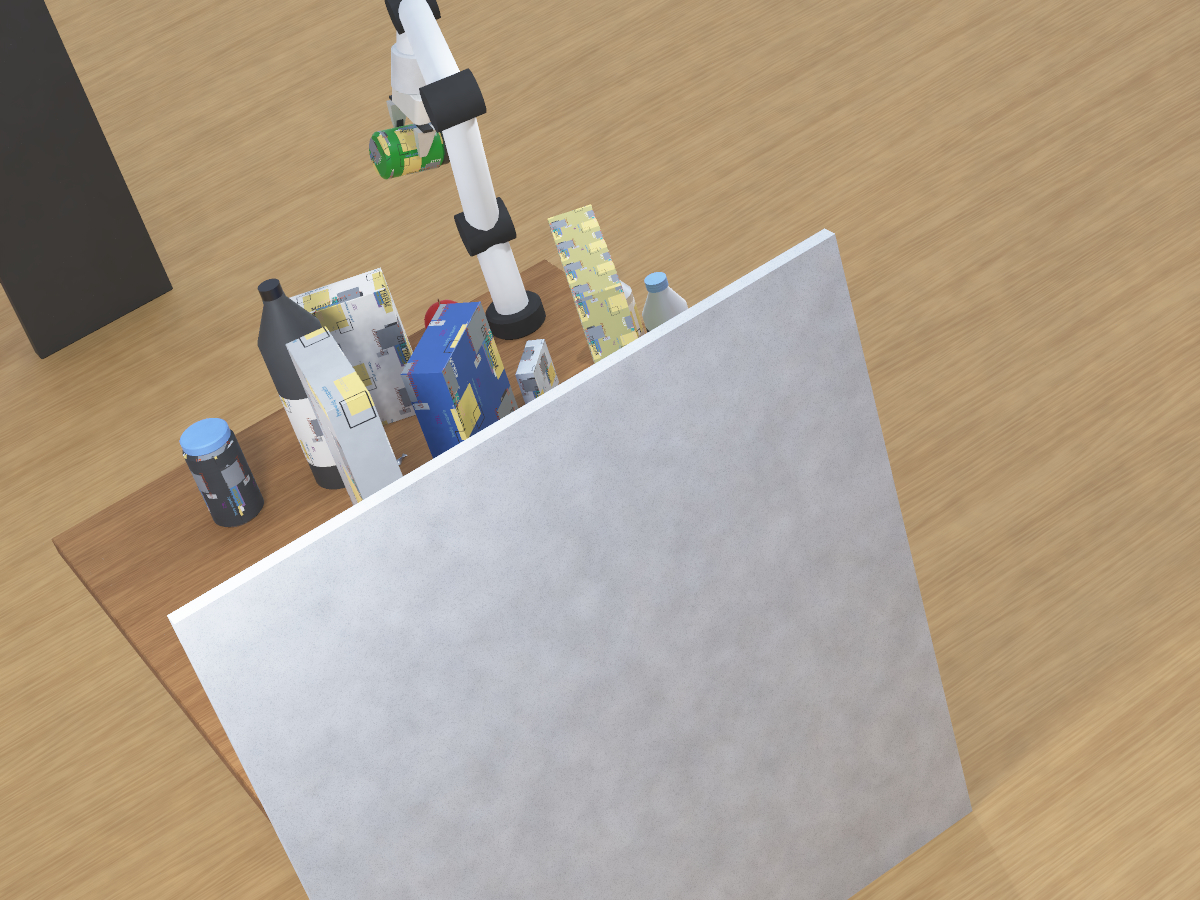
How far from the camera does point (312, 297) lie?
3.065 metres

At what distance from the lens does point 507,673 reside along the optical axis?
8.386 feet

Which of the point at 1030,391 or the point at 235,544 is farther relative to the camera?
the point at 1030,391

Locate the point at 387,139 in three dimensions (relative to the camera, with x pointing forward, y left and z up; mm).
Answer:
(3596, 344, 502)

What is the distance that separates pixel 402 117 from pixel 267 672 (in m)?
1.502

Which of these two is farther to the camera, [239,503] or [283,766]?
[239,503]

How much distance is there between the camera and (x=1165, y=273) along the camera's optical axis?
400.4 cm

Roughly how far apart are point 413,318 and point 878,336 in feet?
3.361

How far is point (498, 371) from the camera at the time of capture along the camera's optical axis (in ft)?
9.702

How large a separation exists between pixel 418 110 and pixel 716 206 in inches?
46.70

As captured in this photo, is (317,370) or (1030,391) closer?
(317,370)

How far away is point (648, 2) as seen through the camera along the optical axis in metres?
5.493

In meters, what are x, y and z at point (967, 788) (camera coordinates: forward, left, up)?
(3.141, -0.519, -0.478)

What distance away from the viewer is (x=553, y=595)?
2546mm

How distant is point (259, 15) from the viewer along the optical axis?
6086mm

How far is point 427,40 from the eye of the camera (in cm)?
317.6

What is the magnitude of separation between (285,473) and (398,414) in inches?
7.04
